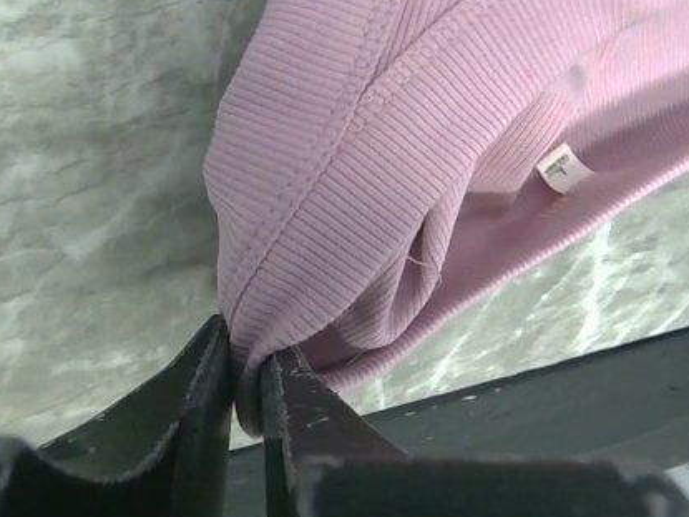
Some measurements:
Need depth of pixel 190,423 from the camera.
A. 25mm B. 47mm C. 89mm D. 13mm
C
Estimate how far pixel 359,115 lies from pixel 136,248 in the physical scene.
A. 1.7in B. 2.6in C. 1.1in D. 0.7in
B
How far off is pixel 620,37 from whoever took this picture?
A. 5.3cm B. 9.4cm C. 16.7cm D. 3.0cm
C
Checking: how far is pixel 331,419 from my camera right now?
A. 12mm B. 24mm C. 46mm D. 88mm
D
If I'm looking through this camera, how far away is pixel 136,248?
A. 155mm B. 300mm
A
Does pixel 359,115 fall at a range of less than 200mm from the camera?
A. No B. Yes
B
